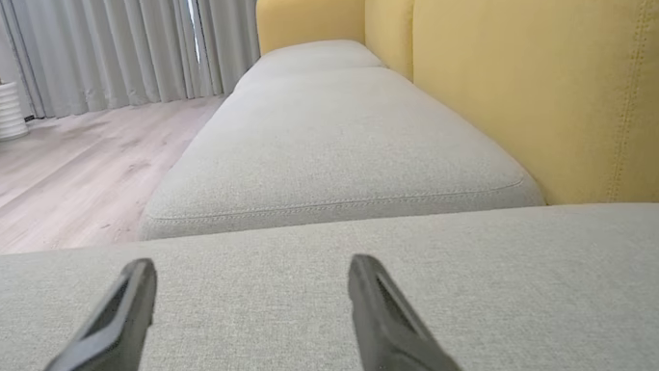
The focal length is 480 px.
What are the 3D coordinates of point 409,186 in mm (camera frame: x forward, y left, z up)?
(639, -100, -3)

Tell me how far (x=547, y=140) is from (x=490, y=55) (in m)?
0.26

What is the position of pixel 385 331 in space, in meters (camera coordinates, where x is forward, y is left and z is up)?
(0.082, -0.010, -0.025)

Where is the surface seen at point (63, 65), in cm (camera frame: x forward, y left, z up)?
(356.8, 210.3, 97.3)

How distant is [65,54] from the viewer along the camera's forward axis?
354.8 centimetres

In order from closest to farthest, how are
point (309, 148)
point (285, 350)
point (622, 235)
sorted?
point (285, 350) < point (622, 235) < point (309, 148)

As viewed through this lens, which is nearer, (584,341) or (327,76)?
(584,341)

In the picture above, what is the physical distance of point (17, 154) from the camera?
2.54 metres

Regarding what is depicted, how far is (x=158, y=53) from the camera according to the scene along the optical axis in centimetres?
360.9

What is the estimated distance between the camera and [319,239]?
43.2 centimetres

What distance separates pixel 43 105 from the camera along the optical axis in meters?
3.65

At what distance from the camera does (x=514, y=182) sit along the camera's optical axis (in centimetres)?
66.0

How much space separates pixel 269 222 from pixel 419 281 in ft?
1.03

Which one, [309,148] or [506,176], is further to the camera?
[309,148]

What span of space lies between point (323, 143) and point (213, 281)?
1.431ft

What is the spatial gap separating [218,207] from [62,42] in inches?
144.16

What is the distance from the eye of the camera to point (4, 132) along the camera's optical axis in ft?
9.55

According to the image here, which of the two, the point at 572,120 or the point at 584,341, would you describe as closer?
the point at 584,341

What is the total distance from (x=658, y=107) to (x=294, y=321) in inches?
18.88

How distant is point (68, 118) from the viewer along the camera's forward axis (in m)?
3.48

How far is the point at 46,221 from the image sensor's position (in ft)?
5.07

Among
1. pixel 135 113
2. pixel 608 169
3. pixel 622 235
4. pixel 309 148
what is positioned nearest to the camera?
pixel 622 235

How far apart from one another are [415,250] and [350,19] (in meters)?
2.53
